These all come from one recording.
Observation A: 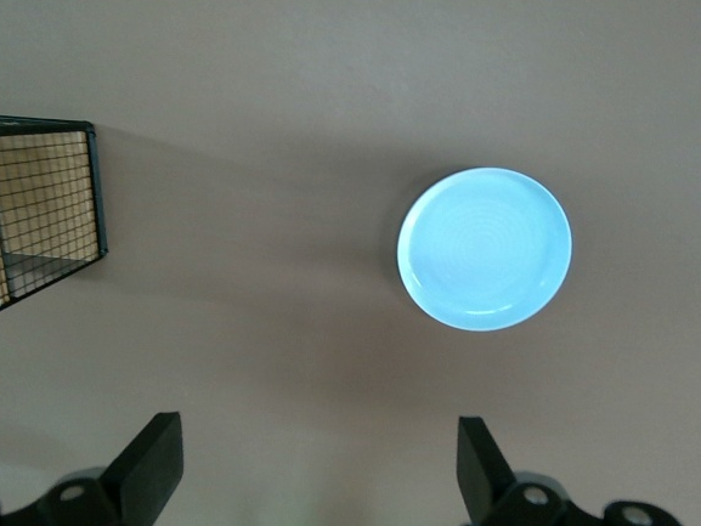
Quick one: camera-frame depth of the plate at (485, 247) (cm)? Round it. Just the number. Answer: 52
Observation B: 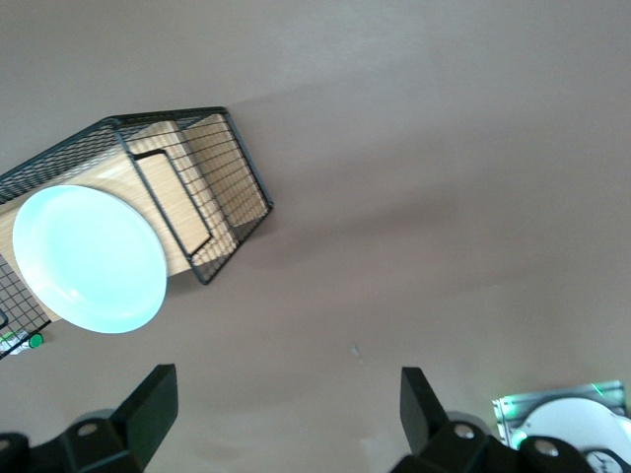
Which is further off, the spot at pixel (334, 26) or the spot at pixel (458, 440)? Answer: spot at pixel (334, 26)
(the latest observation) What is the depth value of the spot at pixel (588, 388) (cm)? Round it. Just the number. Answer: 61
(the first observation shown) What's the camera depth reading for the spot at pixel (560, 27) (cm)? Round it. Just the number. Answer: 45
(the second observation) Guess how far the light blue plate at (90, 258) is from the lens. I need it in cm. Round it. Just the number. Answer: 45
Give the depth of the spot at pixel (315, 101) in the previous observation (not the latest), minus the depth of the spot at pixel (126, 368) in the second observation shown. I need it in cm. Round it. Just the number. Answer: -24
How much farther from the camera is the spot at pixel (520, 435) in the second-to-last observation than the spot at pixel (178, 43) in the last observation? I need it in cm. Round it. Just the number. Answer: 10
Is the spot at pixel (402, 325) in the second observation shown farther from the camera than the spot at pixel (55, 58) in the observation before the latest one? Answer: yes
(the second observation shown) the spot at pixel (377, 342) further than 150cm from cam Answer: no
